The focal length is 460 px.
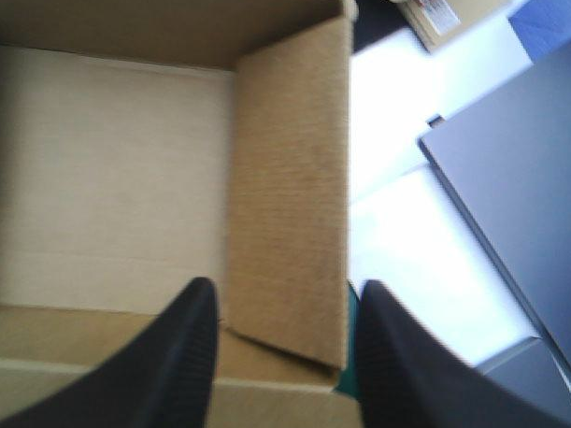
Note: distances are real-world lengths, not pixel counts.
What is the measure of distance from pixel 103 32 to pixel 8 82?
85 millimetres

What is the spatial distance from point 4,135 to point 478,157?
1.281ft

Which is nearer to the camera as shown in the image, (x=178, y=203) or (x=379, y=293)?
(x=379, y=293)

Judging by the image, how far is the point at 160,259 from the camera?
320mm

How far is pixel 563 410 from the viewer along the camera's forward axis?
0.424 metres

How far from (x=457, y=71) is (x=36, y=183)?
47.6cm

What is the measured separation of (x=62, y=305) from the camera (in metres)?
0.312

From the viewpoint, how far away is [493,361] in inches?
17.00

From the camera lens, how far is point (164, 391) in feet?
0.235

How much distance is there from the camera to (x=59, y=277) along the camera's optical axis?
0.313 metres

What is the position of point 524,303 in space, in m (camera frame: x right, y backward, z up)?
(0.219, -0.432, -0.081)

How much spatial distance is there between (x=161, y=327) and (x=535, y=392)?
17.09 inches

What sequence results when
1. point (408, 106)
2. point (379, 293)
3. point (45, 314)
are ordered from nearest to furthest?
point (379, 293)
point (45, 314)
point (408, 106)

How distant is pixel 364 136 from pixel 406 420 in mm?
479

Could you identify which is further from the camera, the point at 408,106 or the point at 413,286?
the point at 408,106

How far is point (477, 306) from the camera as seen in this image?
17.45 inches

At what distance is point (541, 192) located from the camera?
433 mm

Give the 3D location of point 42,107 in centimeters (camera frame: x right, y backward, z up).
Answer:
(-16.8, -31.7, 7.3)

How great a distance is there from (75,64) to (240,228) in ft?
0.547

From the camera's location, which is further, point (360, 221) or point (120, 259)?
point (360, 221)

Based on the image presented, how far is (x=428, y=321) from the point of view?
440mm

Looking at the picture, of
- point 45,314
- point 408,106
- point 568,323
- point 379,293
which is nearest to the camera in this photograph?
point 379,293

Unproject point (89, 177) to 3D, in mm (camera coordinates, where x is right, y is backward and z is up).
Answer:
(-135, -318, 26)
